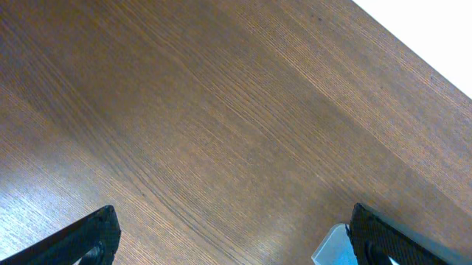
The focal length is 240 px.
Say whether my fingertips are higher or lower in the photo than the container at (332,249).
higher
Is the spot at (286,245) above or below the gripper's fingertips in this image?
below
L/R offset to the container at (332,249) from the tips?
13.4 cm to the right
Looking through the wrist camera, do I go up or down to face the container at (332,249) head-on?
down
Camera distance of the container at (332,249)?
33.2 cm
